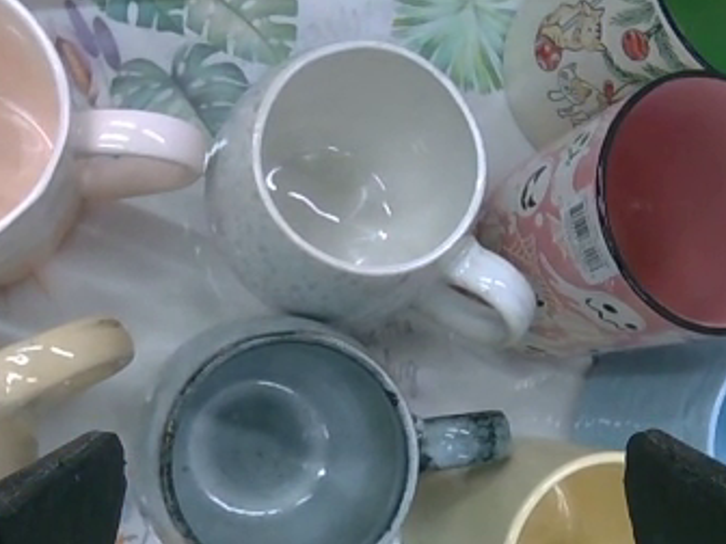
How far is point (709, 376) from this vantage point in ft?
1.017

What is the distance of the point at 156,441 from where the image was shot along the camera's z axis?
0.246 m

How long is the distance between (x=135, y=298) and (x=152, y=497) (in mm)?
102

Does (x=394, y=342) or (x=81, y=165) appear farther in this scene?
(x=394, y=342)

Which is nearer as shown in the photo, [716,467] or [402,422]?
[716,467]

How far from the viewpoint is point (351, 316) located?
0.988 feet

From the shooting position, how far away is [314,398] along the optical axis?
32.5 centimetres

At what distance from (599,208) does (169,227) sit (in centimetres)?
17.0

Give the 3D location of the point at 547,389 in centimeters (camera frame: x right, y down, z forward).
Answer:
(8.3, 5.3, 37.6)

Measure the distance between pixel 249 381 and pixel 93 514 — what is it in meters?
0.194

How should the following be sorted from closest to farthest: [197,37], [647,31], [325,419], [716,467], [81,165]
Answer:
[716,467] < [81,165] < [647,31] < [325,419] < [197,37]

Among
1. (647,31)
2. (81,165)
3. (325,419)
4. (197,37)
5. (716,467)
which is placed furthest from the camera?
(197,37)

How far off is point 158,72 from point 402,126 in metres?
0.107

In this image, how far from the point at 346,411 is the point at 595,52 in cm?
16.3

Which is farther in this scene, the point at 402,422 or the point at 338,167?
the point at 338,167

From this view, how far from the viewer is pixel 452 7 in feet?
1.287

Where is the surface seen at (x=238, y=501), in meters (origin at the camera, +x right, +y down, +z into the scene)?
(-0.048, 0.089, 0.323)

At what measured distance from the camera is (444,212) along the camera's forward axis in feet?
1.001

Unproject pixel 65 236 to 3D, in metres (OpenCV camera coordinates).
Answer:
(-0.112, -0.013, 0.326)

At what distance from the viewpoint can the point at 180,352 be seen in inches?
11.00

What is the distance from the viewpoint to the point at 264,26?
14.40 inches

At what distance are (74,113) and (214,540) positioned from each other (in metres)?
0.154

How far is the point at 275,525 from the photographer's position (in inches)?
12.49
